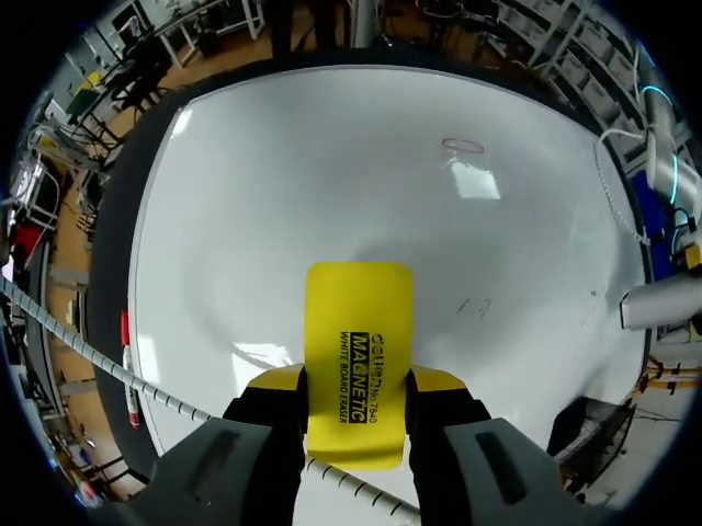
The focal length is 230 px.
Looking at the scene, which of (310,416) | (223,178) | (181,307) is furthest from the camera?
(223,178)

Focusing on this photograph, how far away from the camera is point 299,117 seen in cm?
20.5

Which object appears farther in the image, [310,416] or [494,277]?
[494,277]

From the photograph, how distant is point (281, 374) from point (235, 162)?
0.208m

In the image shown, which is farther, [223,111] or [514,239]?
[223,111]

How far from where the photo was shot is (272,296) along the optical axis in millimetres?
172

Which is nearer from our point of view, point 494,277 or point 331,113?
point 494,277

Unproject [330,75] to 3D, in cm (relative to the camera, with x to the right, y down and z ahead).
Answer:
(-3.4, -25.1, 22.1)

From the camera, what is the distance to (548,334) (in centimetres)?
16.9

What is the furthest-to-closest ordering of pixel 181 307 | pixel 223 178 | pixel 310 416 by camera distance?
pixel 223 178, pixel 181 307, pixel 310 416

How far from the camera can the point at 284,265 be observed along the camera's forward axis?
6.94 inches

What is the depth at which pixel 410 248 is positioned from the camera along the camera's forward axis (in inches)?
7.12

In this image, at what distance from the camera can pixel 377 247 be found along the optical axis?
181mm

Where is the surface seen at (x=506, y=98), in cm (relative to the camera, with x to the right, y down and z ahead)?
(23.1, -26.3, 22.6)

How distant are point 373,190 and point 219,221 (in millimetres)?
142

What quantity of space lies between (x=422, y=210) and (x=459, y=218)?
0.034m

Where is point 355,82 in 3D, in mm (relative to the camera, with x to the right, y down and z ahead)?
(-1, -229, 218)

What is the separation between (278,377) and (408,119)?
25.3 centimetres

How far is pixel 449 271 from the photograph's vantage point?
0.585 feet

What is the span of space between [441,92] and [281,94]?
0.201 m

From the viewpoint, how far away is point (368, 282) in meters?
0.097

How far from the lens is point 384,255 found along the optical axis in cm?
17.9

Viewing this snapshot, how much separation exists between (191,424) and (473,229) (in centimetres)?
33.1
